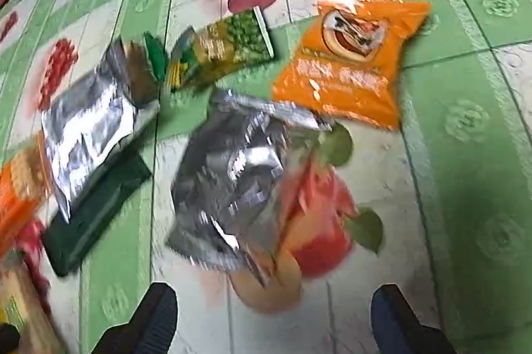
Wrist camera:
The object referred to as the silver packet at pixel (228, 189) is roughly 8.9 cm long.
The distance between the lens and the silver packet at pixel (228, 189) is 17.6 cm.
